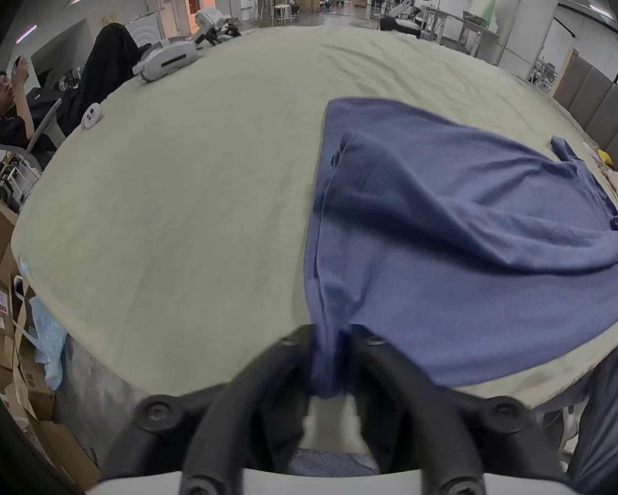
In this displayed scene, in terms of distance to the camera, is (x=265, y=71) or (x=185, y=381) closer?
(x=185, y=381)

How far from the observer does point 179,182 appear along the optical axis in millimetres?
184

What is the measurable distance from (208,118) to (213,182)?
12.6 centimetres

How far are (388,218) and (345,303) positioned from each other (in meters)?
0.076

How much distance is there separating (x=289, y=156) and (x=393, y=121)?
0.147 m

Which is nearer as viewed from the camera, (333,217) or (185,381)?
(185,381)

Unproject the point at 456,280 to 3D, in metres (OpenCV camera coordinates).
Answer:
(0.119, 0.029, 0.150)

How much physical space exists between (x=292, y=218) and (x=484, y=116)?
1.185 feet

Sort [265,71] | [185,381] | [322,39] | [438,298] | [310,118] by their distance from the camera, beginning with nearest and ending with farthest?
[185,381], [438,298], [310,118], [265,71], [322,39]

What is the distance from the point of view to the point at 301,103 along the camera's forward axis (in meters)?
0.232

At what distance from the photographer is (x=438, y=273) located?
0.153 m

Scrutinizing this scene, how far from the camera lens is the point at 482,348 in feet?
0.397

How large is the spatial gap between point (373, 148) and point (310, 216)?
0.096 m

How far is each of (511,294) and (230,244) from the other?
24.2cm

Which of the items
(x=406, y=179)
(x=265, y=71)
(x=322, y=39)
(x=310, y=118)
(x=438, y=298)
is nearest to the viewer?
(x=438, y=298)

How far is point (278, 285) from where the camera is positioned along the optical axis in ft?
0.461

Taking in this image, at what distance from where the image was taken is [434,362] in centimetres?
12.4

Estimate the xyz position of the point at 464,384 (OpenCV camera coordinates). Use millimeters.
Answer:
(116, 111, 119)

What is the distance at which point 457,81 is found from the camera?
304 millimetres

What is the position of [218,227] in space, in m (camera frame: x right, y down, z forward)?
(-0.070, -0.015, 0.160)

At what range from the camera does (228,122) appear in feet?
0.729

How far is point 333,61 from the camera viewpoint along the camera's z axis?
315 mm

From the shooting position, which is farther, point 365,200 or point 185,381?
point 365,200
